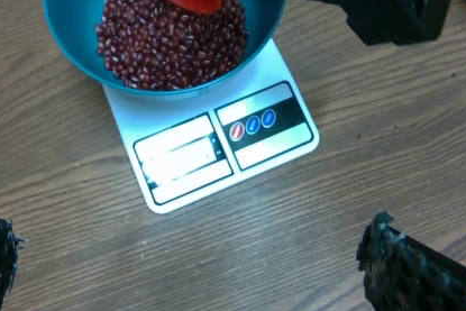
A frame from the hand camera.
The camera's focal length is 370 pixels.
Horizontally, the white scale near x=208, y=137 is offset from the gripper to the right.
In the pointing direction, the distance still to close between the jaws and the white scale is 19.0 cm.
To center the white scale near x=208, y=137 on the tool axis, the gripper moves 1.3 cm right and 7.9 cm down.
